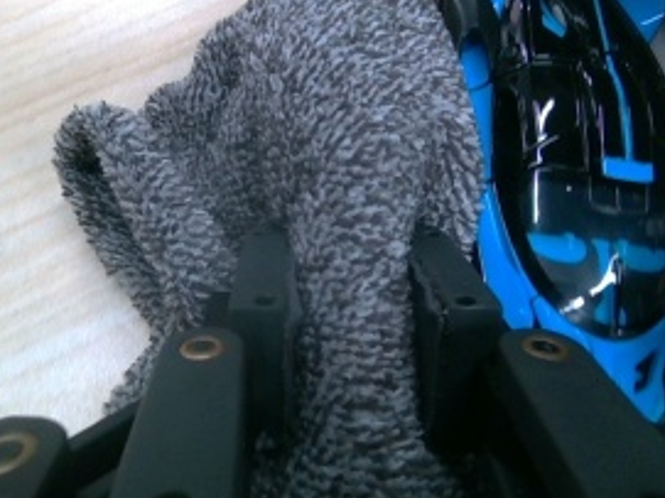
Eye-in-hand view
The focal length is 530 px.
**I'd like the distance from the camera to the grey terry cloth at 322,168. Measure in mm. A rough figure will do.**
about 81 mm

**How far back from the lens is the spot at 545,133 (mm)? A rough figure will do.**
about 116 mm

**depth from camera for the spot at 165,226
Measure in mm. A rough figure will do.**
about 85 mm

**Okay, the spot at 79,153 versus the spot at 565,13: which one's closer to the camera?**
the spot at 79,153

